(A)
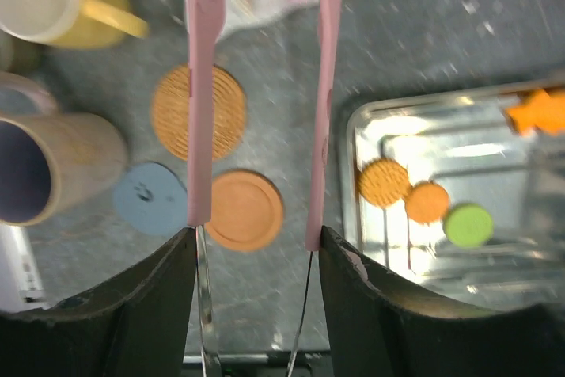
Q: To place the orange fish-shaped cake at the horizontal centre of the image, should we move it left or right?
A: Left
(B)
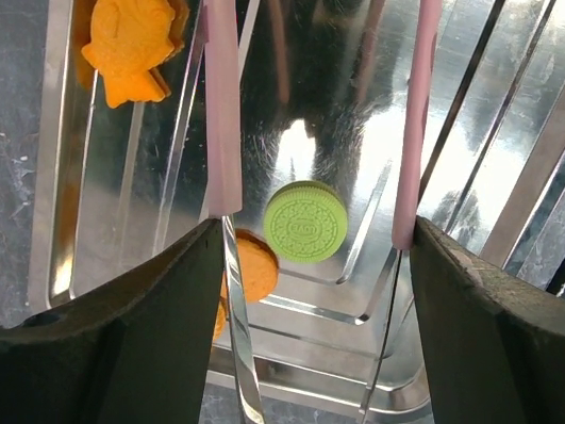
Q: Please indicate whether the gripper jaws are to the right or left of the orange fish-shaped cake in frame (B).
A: Right
